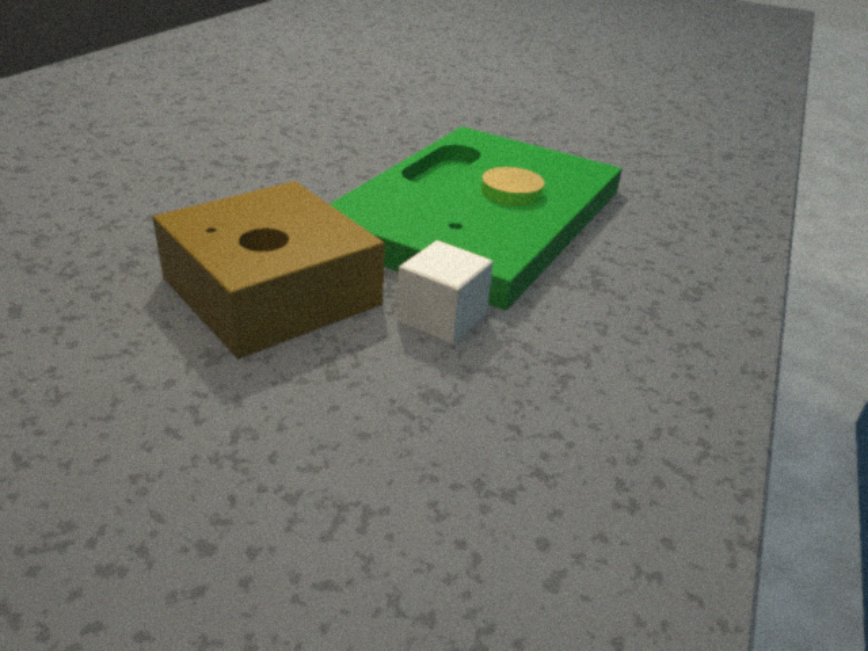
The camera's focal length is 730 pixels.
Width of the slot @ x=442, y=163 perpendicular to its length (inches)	1 in
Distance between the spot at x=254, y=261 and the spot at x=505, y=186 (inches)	6 in
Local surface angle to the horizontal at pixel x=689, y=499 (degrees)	0 deg
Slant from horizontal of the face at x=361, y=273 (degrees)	90 deg
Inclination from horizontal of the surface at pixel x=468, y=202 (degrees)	0 deg
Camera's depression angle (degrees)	35 deg
